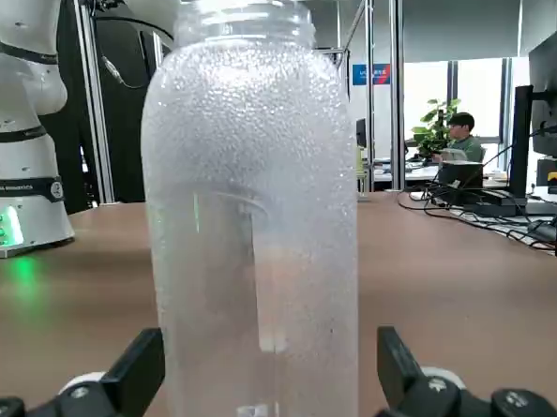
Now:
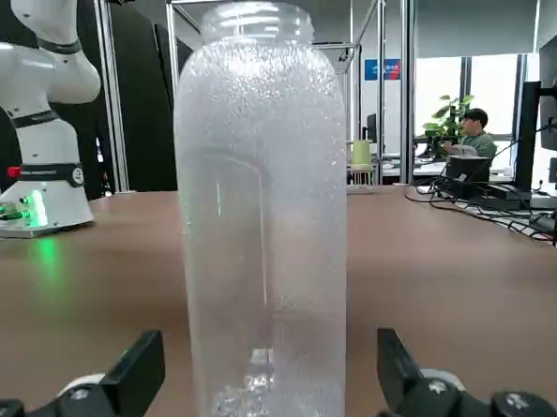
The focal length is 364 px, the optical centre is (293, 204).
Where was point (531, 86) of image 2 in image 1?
[523, 90]
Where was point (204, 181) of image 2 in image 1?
[182, 218]
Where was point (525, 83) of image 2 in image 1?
[516, 88]
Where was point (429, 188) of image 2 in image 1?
[421, 195]
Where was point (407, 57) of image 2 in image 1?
[397, 61]
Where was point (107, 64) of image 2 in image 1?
[89, 71]
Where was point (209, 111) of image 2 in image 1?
[186, 130]
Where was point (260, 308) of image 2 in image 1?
[254, 370]
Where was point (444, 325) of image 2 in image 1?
[455, 352]
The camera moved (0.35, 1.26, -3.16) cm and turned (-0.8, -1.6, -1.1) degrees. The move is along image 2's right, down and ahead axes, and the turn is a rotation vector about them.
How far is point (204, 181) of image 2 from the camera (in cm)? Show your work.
In image 1: (182, 218)
Lens distortion: small
Corrected for the turn = (182, 218) rotated by (0.8, 1.6, 1.1) degrees = (193, 211)
Shift in y = 211 - 181 = 30 px
Pixels from centre = 211 - 204 = 7 px
Depth = (focal length * move down - pixels from centre * move ahead) / shift = (364 * 1.26 - 7 * (-3.16)) / 30 = (458.64 - (-22.12)) / 30 = 480.76 / 30 = 16.0 cm
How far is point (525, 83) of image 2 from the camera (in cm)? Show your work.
In image 1: (516, 88)
Lens distortion: small
Corrected for the turn = (516, 88) rotated by (0.8, 1.6, 1.1) degrees = (534, 85)
Shift in x = 534 - 525 = 9 px, too small to triangulate
Estimated depth ≈ 94.5 cm
